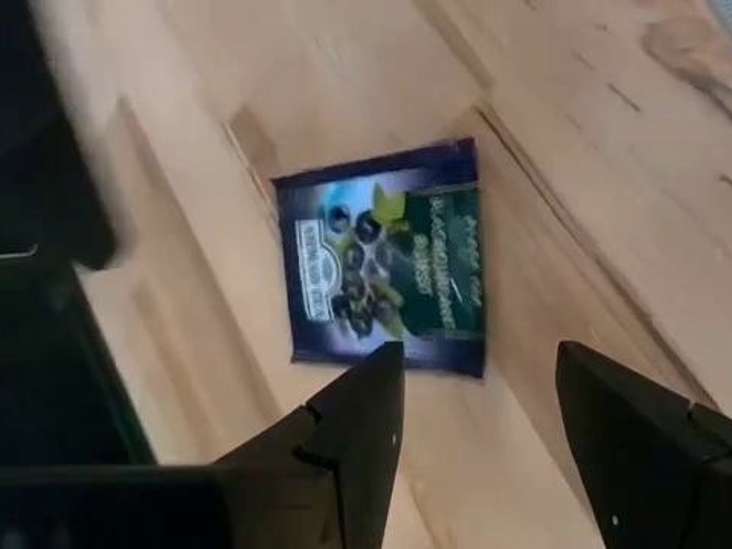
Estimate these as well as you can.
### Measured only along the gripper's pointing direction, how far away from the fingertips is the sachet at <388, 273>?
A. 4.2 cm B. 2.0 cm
A. 4.2 cm

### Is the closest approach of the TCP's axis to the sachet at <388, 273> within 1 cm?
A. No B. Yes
A. No

